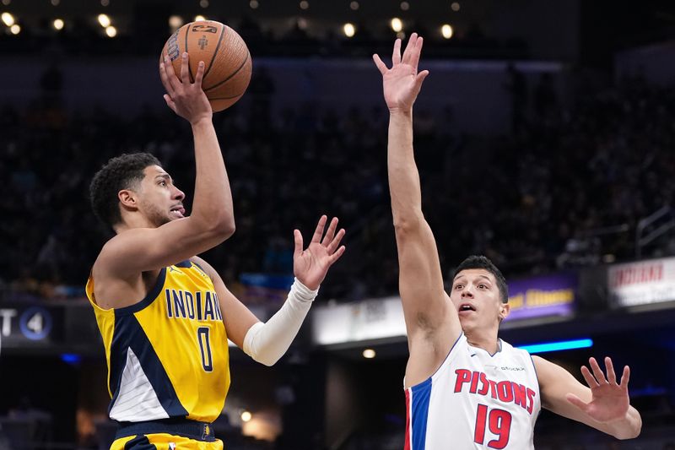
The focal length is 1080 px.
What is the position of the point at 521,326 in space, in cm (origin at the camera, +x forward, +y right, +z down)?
(1512, 258, 142)

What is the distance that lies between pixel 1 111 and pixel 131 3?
21.0 feet

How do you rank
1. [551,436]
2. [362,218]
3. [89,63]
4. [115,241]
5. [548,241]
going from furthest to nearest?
[89,63]
[362,218]
[548,241]
[551,436]
[115,241]

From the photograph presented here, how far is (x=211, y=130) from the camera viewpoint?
3.99 metres

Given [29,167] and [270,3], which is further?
[270,3]

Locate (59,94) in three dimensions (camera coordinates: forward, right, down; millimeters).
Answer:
(23328, -6018, -2831)

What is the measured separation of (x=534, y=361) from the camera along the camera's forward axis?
15.6 feet

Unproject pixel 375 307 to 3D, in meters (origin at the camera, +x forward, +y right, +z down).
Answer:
(17.02, 0.59, 1.31)

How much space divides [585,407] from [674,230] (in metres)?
10.7

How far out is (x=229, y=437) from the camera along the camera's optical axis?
48.5ft

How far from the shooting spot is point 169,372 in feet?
13.6

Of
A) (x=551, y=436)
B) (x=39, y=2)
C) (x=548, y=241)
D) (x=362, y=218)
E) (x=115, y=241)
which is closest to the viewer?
(x=115, y=241)

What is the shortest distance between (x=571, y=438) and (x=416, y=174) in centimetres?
913

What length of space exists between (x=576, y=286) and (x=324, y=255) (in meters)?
10.3

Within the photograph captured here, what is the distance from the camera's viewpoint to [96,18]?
28609mm

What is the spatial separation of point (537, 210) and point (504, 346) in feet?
45.4

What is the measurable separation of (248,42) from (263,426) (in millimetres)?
8874

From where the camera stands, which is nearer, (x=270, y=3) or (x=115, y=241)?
(x=115, y=241)

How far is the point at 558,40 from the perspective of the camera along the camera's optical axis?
84.9 feet

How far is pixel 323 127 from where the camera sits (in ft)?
74.8

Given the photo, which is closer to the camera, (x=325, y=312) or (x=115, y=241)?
(x=115, y=241)

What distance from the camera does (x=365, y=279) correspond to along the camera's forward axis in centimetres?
1817

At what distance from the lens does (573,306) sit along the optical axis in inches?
564
